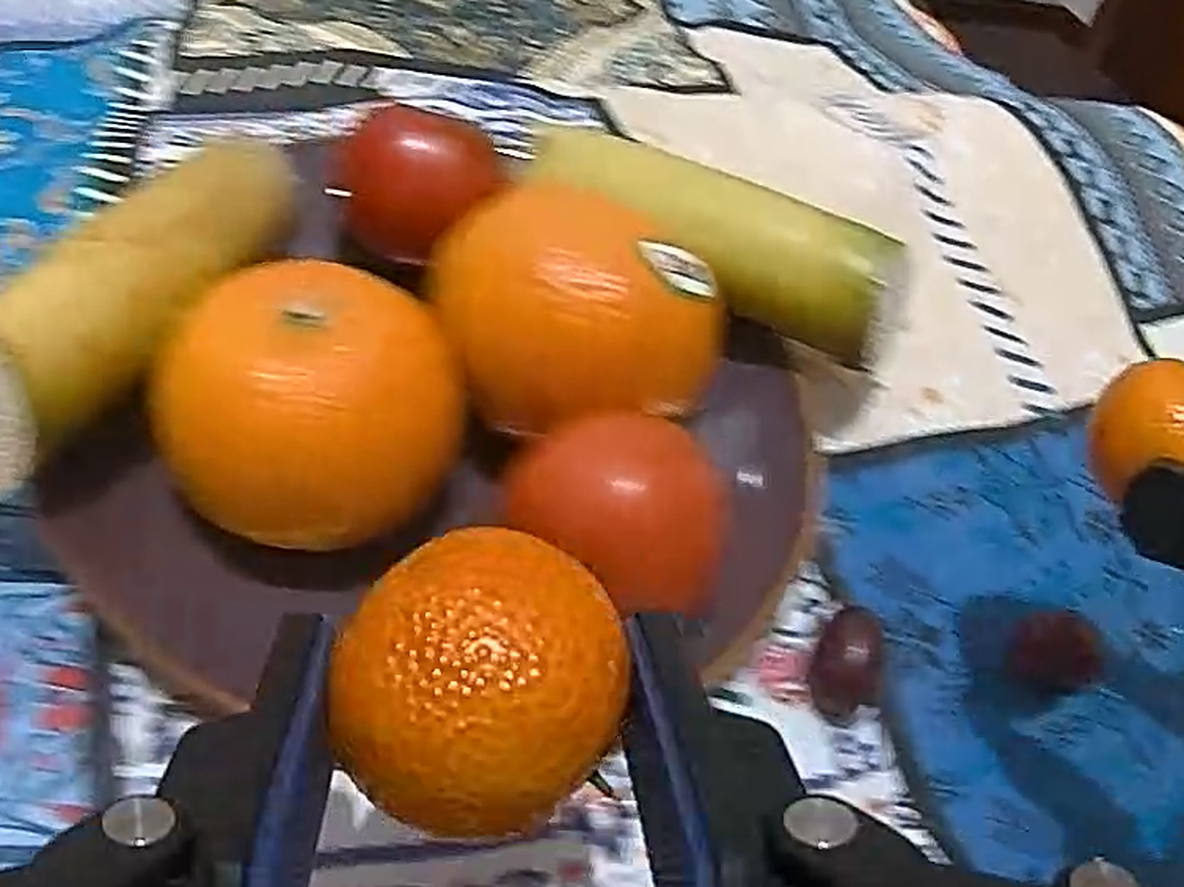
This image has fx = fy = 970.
Find the distance between the plate and the camera.
=> 9.1 inches
Could you tell me the width of the mandarin?
=> 1.4 inches
Now find how far the mandarin near (479, 678) is from the plate near (774, 467).
=> 5.9 inches
